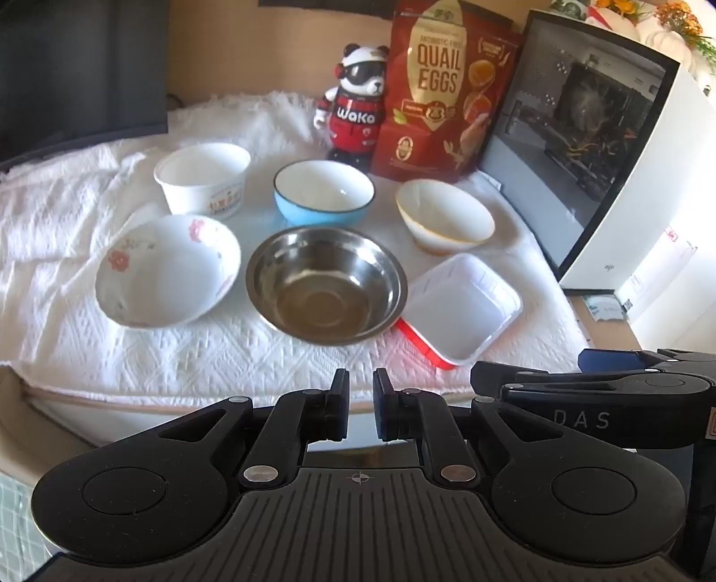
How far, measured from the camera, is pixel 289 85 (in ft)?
1.842

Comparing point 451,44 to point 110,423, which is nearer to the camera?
point 110,423

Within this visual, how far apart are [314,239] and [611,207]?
0.400 metres

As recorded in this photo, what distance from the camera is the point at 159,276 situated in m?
0.366

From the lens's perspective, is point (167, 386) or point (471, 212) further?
point (471, 212)

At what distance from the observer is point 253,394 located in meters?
0.304

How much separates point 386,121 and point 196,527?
0.609 m

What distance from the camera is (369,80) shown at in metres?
0.461

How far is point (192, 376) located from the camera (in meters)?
0.301

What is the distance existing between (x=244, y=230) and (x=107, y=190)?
0.246m

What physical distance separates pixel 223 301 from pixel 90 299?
0.189 meters

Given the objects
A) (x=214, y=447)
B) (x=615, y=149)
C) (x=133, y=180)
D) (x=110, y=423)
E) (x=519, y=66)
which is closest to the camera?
(x=214, y=447)

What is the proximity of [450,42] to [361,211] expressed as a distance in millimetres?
342

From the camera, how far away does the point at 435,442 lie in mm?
70

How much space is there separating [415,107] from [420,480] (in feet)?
1.854

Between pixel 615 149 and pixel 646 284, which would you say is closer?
pixel 615 149

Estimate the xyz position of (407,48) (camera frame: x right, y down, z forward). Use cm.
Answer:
(7.3, -38.5, 41.6)

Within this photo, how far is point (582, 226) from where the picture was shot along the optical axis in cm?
40.7

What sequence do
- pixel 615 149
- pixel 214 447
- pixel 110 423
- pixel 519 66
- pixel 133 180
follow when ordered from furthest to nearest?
pixel 519 66, pixel 133 180, pixel 615 149, pixel 110 423, pixel 214 447

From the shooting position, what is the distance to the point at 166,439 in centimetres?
6.4

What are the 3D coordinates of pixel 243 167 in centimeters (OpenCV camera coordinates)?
(-17.2, -18.8, 44.6)

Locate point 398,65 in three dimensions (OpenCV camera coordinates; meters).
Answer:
(0.060, -0.366, 0.440)

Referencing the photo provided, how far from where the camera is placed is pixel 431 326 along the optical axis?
15.66 inches
